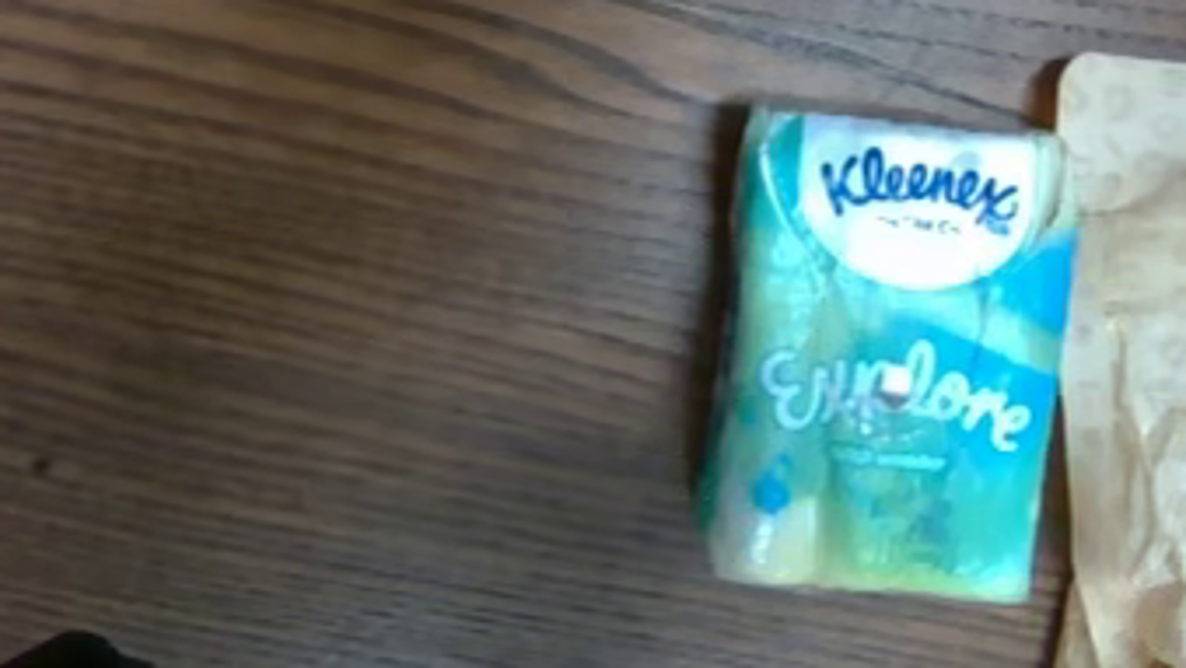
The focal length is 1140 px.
the pack end-to-end length	72 mm
the pack width (real)	50 mm
